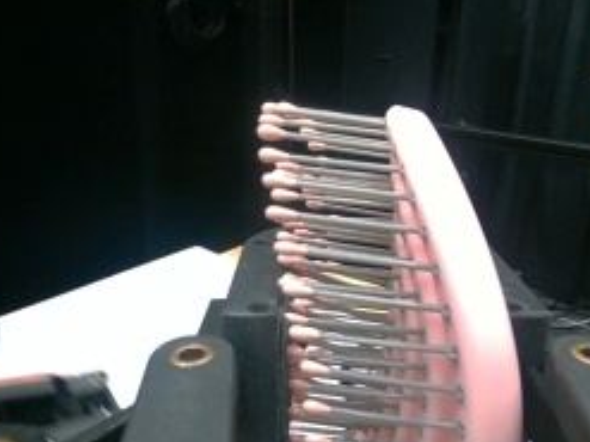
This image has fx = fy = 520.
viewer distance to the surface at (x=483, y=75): 166.7 centimeters
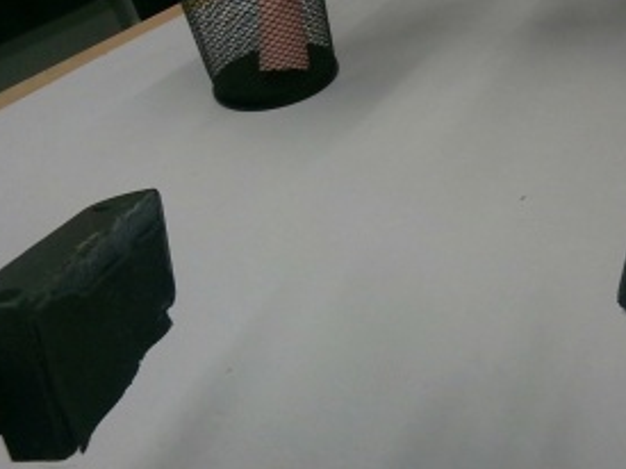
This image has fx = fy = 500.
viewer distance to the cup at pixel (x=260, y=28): 28.0 centimeters
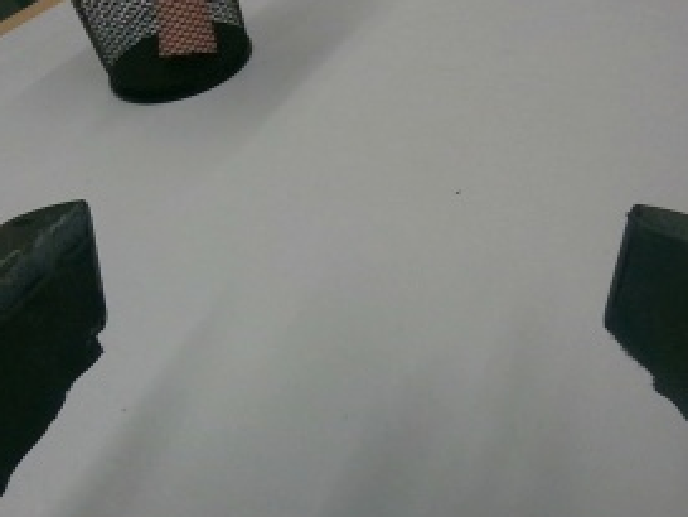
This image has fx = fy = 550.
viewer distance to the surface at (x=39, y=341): 7.4 centimeters
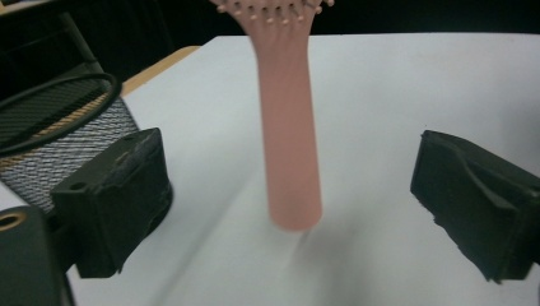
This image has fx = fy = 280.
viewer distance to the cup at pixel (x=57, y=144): 14.1 centimeters
